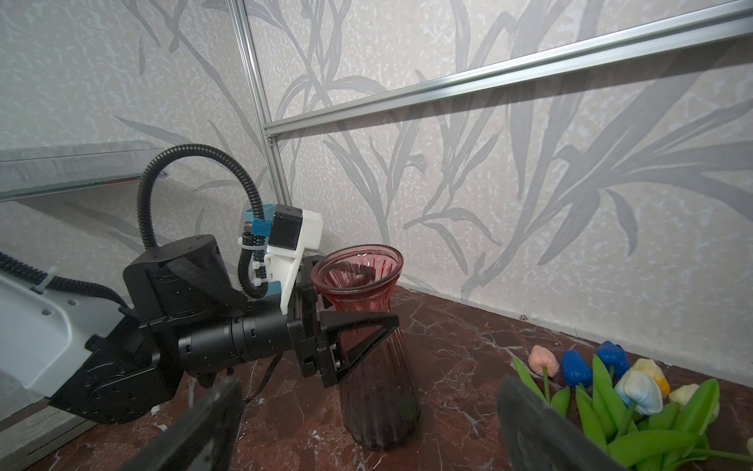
Getting the TCP in line with the tulip stem at [631, 409] takes 29 centimeters right and 20 centimeters down.
The along-axis distance from the fingertips to the yellow tulip at [644, 365] works out to 16 centimeters.
Along the gripper's pointing direction, the tulip stem at [631, 409] lies ahead of the fingertips by 12 centimeters.
